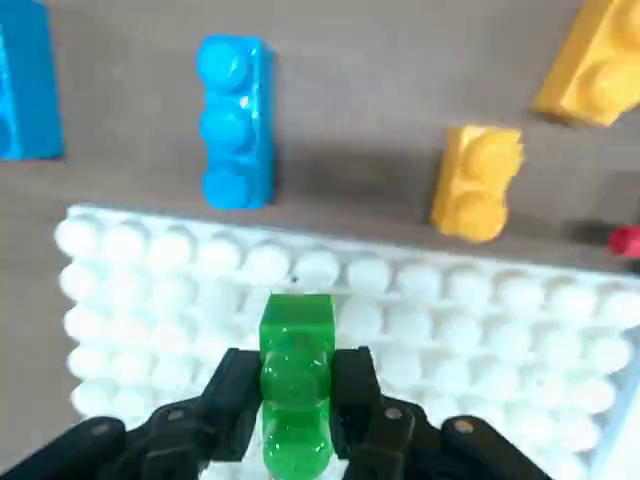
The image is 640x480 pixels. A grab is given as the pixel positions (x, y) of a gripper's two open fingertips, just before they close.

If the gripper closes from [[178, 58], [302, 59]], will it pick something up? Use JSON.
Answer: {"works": true}

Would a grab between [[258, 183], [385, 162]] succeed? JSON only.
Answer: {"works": false, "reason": "finger_hits_object"}

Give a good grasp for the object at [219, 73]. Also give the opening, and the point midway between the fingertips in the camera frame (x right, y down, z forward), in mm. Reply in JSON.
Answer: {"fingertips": [[194, 132], [289, 120]], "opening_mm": 58, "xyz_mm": [-49, -71, 231]}

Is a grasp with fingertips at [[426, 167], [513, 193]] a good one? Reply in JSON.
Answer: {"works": true}

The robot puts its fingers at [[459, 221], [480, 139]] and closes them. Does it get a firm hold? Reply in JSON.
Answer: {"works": false, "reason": "too_narrow"}

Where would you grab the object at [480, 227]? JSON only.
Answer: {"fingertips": [[428, 175], [510, 187]]}

